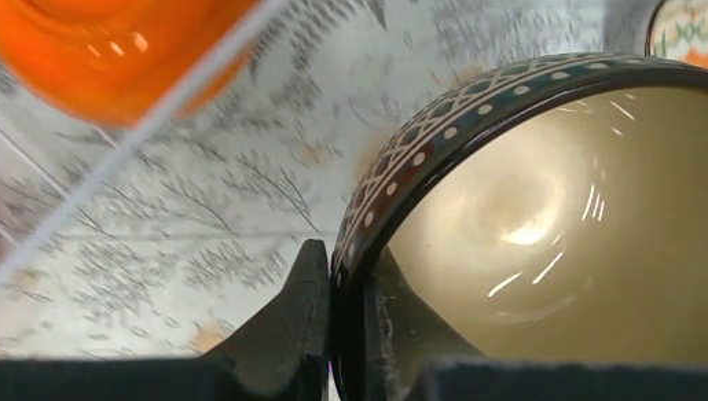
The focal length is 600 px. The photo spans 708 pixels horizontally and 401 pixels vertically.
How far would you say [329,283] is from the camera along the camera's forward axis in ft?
0.375

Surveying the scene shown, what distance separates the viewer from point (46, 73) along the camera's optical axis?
20.1 centimetres

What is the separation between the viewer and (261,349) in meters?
0.081

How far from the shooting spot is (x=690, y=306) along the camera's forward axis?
15.9 centimetres

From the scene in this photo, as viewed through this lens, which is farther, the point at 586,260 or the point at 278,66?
the point at 278,66

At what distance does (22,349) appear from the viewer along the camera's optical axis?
0.277m

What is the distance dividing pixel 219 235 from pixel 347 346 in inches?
6.85

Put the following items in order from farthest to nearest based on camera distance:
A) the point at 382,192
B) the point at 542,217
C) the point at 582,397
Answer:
the point at 542,217
the point at 382,192
the point at 582,397

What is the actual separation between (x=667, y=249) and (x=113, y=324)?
236 millimetres

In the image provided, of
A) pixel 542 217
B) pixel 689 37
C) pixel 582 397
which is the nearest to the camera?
pixel 582 397

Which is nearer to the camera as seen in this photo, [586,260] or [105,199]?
[586,260]

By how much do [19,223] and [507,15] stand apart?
0.250 m

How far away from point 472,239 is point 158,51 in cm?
12.6

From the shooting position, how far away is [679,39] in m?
0.265

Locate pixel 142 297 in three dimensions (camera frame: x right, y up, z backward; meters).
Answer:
(-0.100, -0.045, -0.281)

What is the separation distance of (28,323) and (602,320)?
9.76 inches

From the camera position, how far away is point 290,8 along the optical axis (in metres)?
0.275

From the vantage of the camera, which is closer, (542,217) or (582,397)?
(582,397)

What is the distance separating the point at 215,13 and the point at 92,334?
0.164 meters

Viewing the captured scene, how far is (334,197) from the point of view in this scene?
0.285m

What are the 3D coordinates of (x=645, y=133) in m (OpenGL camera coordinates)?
(0.073, 0.017, -0.148)

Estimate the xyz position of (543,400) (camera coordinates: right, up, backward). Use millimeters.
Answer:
(10, -11, -33)

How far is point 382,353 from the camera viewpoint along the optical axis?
0.263 feet
